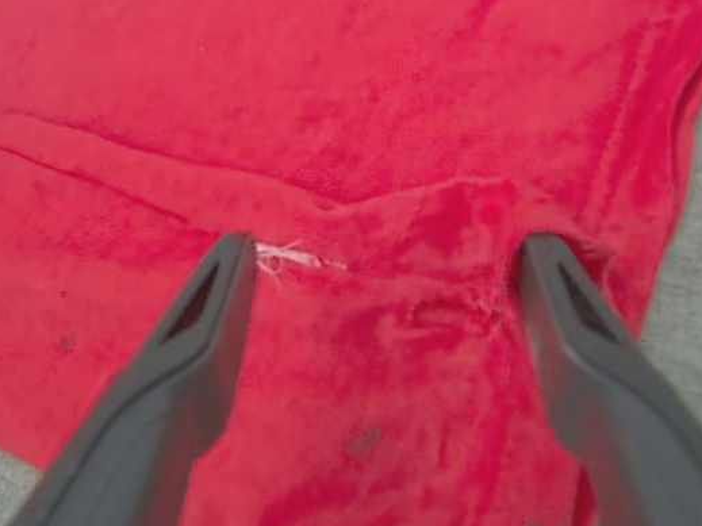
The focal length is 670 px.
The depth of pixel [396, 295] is 13.9 centimeters.
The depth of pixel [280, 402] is 14.1 centimeters.
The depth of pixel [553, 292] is 9.3 centimeters.
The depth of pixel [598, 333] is 8.6 centimeters.
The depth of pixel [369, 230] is 14.0 centimeters.
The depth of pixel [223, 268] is 10.0 centimeters.
